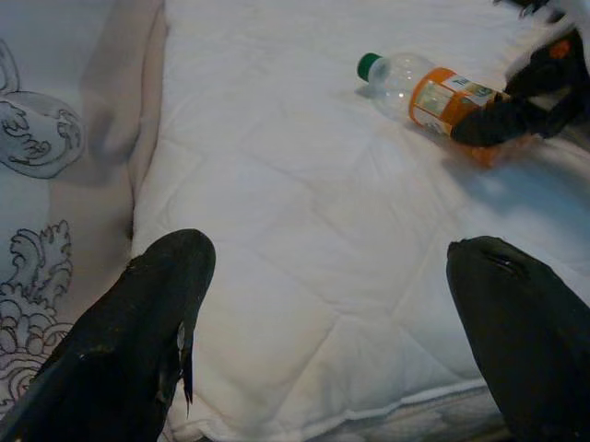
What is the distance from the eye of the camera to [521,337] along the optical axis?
7.2 centimetres

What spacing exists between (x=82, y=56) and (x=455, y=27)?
0.44 m

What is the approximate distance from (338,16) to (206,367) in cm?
48.8

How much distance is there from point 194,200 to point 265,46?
0.881ft

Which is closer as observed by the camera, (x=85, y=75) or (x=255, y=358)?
(x=255, y=358)

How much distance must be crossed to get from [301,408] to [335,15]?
1.655ft

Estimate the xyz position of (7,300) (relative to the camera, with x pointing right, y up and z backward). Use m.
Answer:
(-0.164, -0.043, -0.211)

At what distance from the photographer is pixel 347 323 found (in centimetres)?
27.6

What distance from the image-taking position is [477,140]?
0.963ft

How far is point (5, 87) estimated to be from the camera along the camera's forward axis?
0.891 ft

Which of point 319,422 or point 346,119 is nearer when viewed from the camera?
point 319,422

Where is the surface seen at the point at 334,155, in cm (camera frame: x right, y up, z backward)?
(3.4, 6.6, -36.2)

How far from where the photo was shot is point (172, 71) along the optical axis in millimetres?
510

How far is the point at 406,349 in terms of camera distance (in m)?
0.27

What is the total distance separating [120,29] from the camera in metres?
0.51

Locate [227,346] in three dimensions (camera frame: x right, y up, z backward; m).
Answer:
(-0.052, -0.088, -0.272)

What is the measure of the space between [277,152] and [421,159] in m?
0.14

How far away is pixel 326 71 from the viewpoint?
0.45 metres

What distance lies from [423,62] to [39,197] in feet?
1.11

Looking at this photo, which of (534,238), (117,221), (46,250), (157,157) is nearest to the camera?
(46,250)

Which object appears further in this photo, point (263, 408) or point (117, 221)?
point (117, 221)

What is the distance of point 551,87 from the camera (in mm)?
226

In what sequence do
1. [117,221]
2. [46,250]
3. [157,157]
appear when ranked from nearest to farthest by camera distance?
[46,250]
[117,221]
[157,157]
